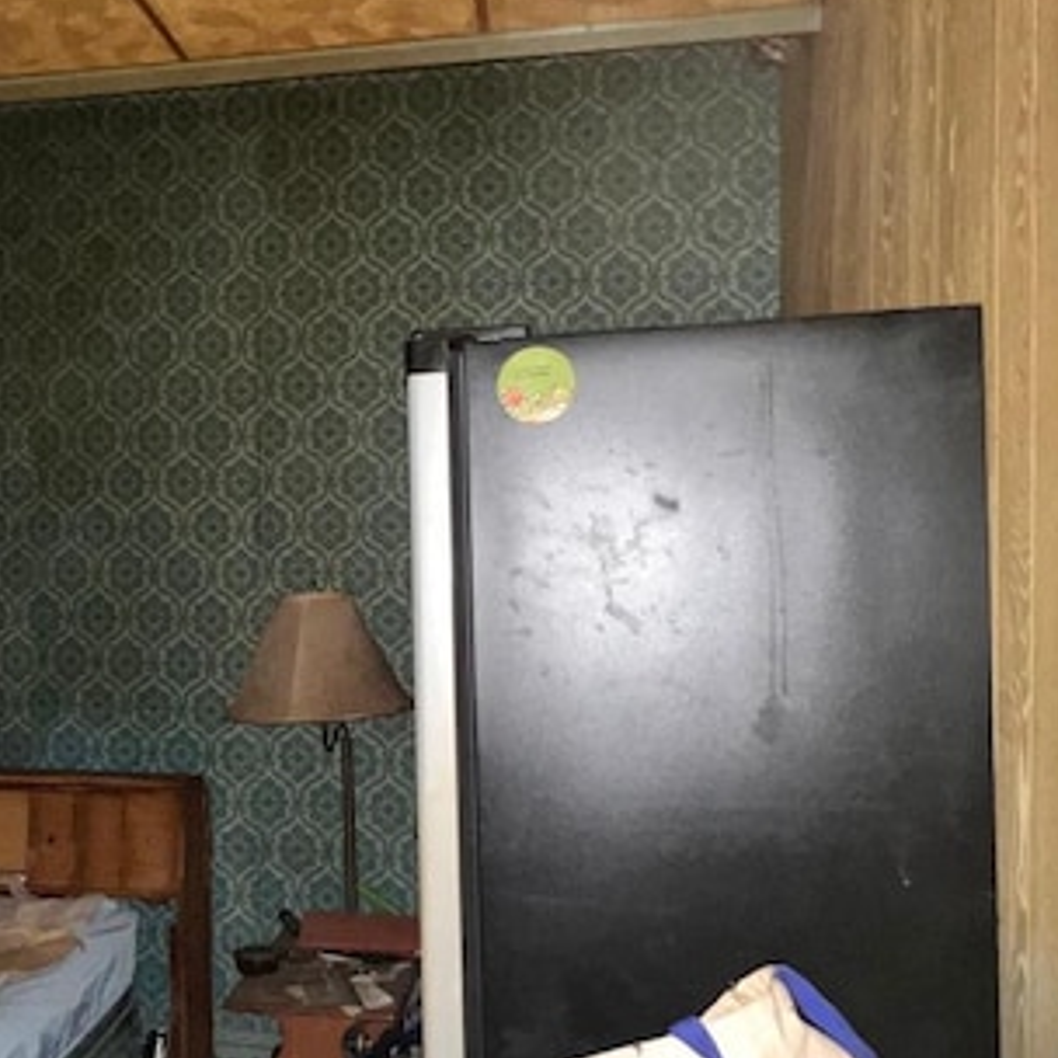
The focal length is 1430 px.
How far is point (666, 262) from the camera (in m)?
2.50
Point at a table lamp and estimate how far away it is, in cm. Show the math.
Location: (321, 690)
Edge pixels: (301, 589), (353, 910)
Size in the image = sqrt((353 - 301)^2 + (910 - 589)^2) = 325 px
Actual size: about 51.7 cm
Depth = focal length * actual size / size in the image = 1430 * 51.7 / 325 = 227.5 cm
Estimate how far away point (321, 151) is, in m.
2.63
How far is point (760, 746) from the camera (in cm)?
113.7
